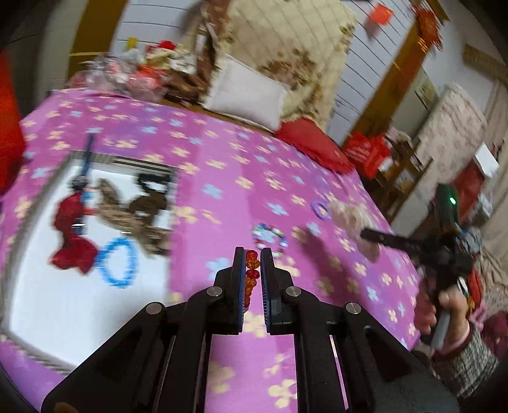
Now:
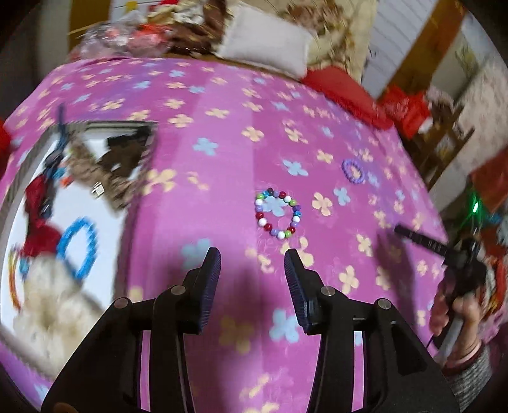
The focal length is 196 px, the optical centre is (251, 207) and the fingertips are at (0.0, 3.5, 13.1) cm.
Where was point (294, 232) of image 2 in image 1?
[283, 253]
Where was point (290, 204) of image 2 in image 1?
[277, 234]
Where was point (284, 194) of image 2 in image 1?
[272, 227]
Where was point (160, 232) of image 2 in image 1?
[190, 254]
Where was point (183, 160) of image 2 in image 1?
[197, 200]
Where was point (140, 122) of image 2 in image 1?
[157, 165]
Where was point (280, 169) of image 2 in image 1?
[267, 210]
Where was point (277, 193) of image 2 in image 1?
[267, 227]
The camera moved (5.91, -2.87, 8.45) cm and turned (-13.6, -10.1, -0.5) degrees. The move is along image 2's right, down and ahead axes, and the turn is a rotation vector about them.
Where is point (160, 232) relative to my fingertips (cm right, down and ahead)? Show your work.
Same point in image 1: (190, 254)
Lens distortion: small
Without the rotation = (190, 254) rotated by (13.6, 10.1, 0.5) degrees = (227, 205)
Disparity in x = 227 − 160 = 67 px
Pixels from centre = 227 − 251 = -24 px
Depth = (focal length × move right − pixels from centre × move ahead) / disparity = (196 × 5.91 − (-24) × 8.45) / 67 = (1158.36 − (-202.8)) / 67 = 1361.16 / 67 = 20.3 cm
Right of the camera ≈ -10.2 cm
Down from the camera ≈ 2.8 cm
Offset = (right, down, depth) − fingertips = (-10.2, 2.8, 20.3) − (0.0, 3.5, 13.1) = (-10.2, -0.7, 7.2) cm
Between the fingers? no
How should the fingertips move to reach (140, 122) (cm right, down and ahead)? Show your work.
Same point in image 1: (157, 165)
Lens distortion: too large to triangulate
Depth ≈ 22.4 cm
Right of the camera ≈ -15.6 cm
Down from the camera ≈ -11.9 cm
Offset = (right, down, depth) − fingertips = (-15.6, -11.9, 22.4) − (0.0, 3.5, 13.1) = (-15.6, -15.4, 9.3) cm
Between the fingers? no
